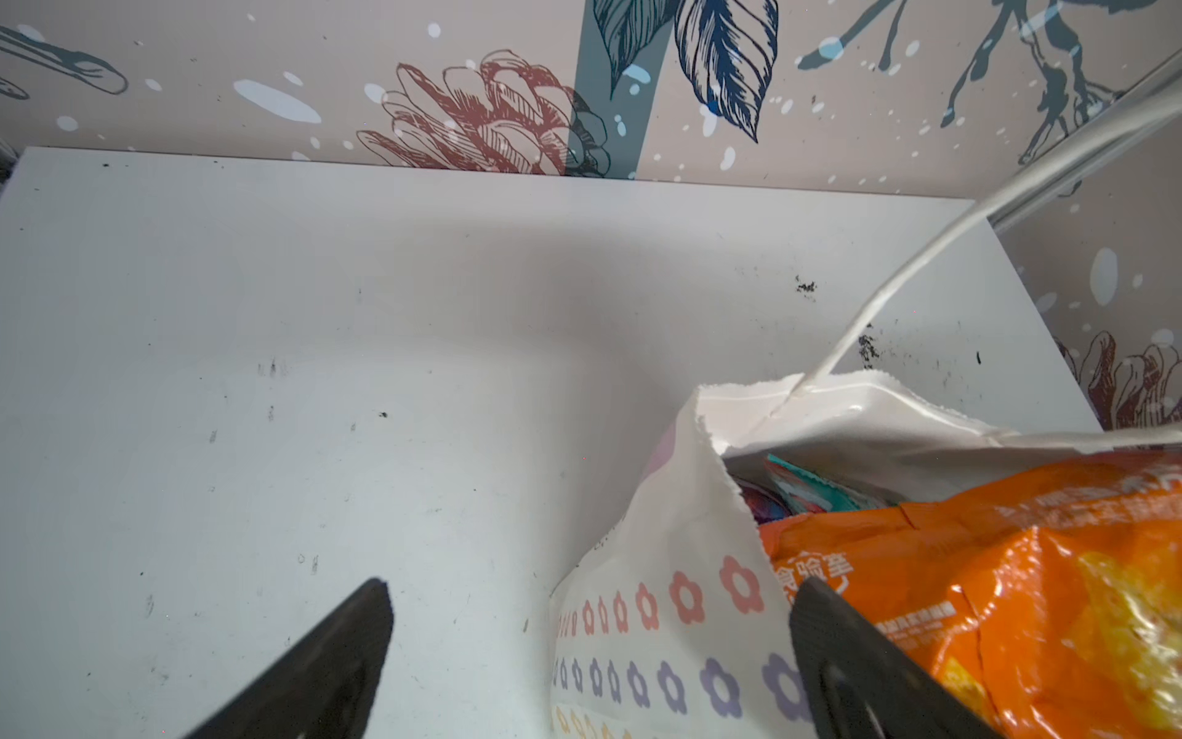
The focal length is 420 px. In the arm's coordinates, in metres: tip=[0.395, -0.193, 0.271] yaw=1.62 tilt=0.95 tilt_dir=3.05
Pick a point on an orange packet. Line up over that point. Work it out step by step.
Orange packet: pixel (1019, 583)
Going straight down, the gripper lands at: (522, 590)
Offset right in the picture ≈ 0.130 m
Offset up in the picture ≈ 0.002 m
Picture right, in the arm's axes = (cos(yaw), sin(yaw)) = (cos(1.62), sin(1.62)) = (-0.049, 0.999)
Picture up, in the arm's axes = (-sin(yaw), cos(yaw)) = (-0.999, -0.049)
Move = offset right × picture right + offset up × picture up = 0.130 × (-0.049, 0.999) + 0.002 × (-0.999, -0.049) = (-0.008, 0.130) m
New position = tip + move = (0.395, -0.193) + (-0.008, 0.130) = (0.387, -0.063) m
Distance to move = √((-0.008)² + 0.130²) = 0.130 m
Lined up before the move (within 0.02 m)? 0.130 ≥ 0.02, so no
